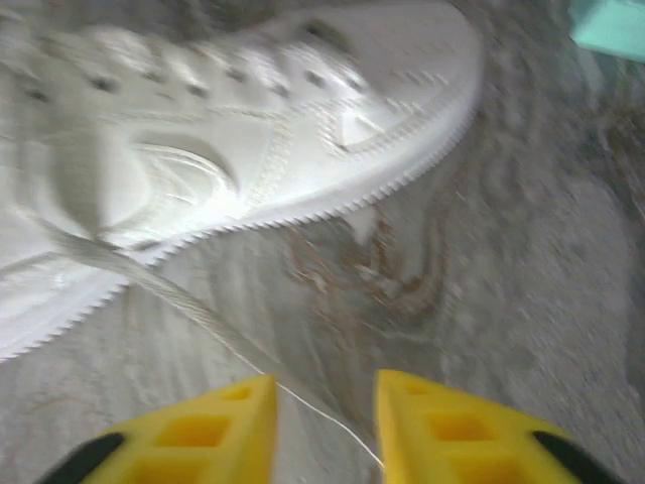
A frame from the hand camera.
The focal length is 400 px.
sideways and up-down end effector shift to the blue block (cm): 15.8 right; 8.8 up
the blue block z distance from camera (cm): 21.7
